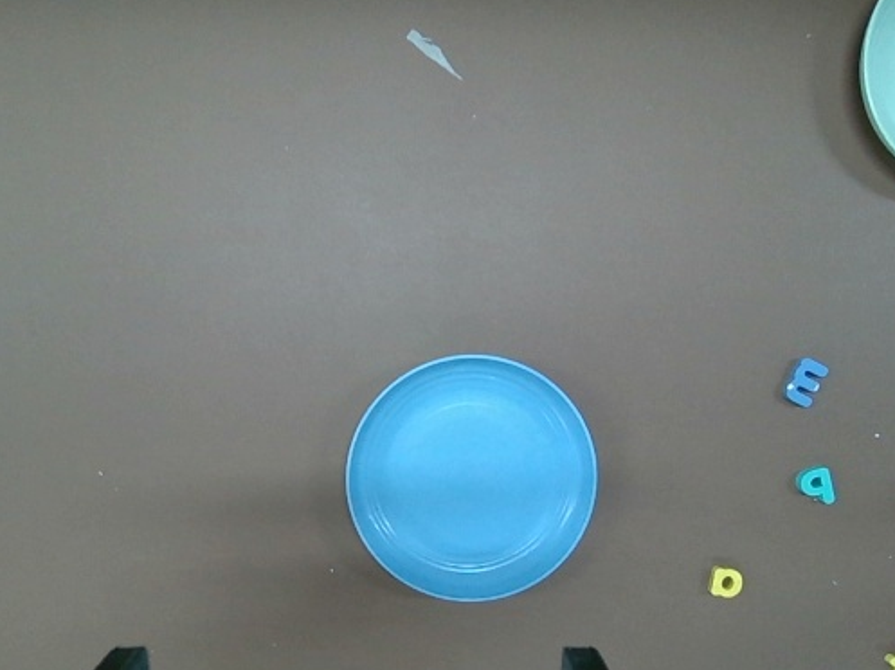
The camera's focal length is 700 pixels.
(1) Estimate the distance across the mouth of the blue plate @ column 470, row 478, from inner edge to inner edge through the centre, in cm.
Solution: 18.5
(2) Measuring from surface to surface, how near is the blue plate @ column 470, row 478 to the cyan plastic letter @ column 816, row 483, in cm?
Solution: 17.3
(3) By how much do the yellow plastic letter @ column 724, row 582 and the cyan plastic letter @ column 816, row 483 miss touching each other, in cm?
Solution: 8.3
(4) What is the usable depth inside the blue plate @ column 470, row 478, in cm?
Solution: 1.8
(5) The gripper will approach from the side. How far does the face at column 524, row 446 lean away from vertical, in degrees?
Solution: 87
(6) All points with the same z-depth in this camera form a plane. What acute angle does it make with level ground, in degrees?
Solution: 4
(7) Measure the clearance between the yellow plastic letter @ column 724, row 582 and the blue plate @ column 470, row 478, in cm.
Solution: 12.1
